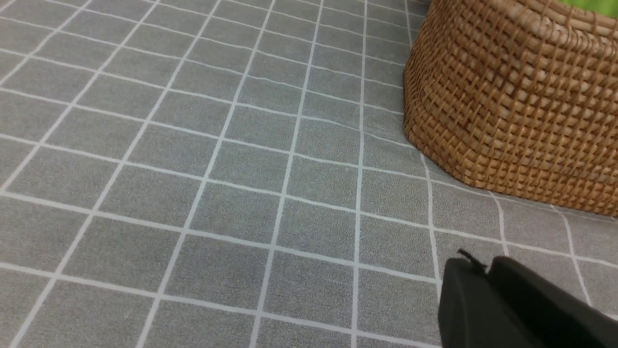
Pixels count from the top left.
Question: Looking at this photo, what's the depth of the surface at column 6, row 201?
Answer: I'd say 8.9 inches.

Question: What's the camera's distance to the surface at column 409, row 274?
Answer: 9.8 inches, roughly.

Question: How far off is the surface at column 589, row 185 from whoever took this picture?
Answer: Looks like 11.8 inches.

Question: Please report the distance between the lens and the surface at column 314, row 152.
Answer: About 11.8 inches from the camera.

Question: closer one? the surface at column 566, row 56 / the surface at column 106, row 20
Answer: Going with the surface at column 566, row 56.

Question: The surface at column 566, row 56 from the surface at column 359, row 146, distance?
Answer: Roughly 5.3 inches in a straight line.

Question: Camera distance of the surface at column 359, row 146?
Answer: The surface at column 359, row 146 sits about 12.4 inches away.

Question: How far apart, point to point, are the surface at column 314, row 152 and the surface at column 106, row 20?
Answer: About 8.2 inches, straight-line.

